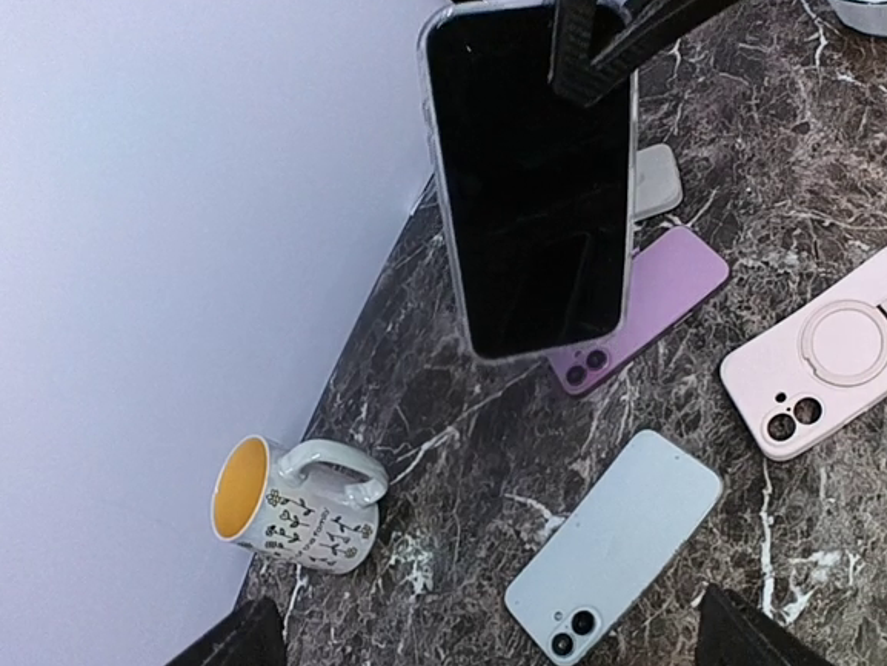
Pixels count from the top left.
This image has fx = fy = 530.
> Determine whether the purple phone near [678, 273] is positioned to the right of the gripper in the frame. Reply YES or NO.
YES
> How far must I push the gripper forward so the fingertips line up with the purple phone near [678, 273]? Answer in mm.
285
